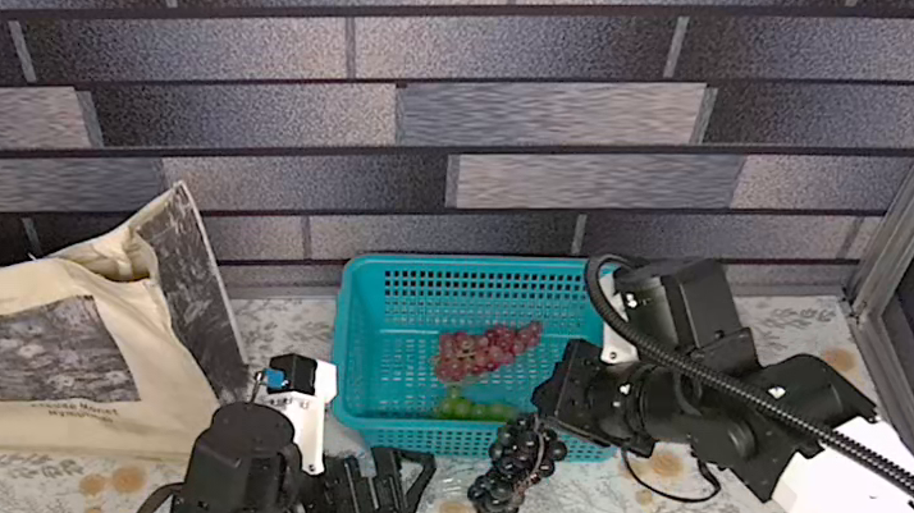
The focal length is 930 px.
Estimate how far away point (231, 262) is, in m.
1.24
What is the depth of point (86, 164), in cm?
112.1
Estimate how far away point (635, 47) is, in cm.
101.4
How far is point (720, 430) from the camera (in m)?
0.55
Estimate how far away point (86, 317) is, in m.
0.92
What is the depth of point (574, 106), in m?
1.07
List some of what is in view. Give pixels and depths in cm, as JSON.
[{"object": "beige canvas tote bag", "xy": [126, 342], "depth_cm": 94.9}]
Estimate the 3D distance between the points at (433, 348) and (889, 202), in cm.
59.9
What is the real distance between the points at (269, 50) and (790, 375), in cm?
68.4
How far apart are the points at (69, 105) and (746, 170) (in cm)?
81.0
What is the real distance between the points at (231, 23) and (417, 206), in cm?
32.1
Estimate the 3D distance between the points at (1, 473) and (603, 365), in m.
0.71
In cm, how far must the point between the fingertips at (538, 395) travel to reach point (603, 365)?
10.3
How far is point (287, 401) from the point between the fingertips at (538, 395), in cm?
22.7
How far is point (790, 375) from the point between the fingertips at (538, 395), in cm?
26.8
